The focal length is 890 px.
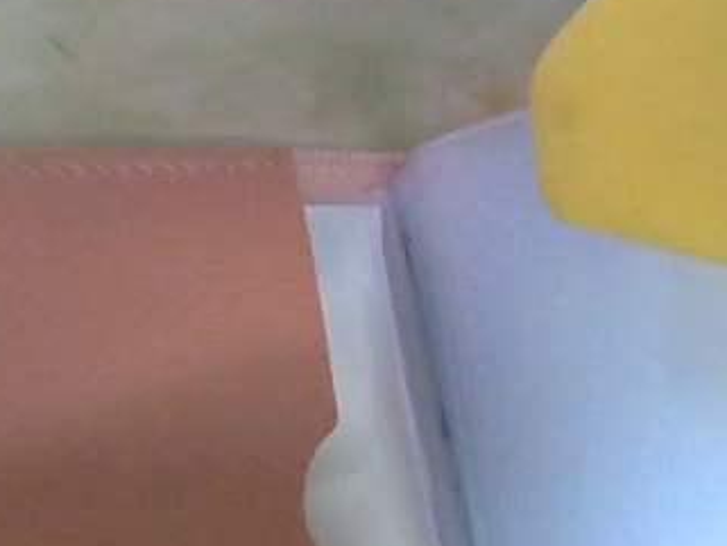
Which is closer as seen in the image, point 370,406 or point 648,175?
point 648,175

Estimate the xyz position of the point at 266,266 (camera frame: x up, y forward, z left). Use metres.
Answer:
(0.001, 0.136, 0.015)

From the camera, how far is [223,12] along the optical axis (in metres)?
0.147

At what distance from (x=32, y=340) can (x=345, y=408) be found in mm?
46

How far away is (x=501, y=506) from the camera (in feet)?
0.420

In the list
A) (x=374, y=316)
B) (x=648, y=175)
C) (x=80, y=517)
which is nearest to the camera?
(x=648, y=175)

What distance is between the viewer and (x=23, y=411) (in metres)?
0.120

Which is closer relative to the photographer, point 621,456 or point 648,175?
point 648,175

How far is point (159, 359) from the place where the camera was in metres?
0.127

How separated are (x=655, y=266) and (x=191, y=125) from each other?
0.237ft

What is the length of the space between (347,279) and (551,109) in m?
0.065

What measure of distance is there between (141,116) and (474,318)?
0.194 ft

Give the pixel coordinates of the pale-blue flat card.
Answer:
[664, 467]

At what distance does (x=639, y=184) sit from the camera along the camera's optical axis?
0.068 m

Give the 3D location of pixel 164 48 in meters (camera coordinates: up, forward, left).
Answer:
(0.035, 0.142, 0.031)

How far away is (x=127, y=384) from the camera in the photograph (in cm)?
12.5

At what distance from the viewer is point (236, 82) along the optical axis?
0.472ft

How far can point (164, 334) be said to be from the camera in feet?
0.422
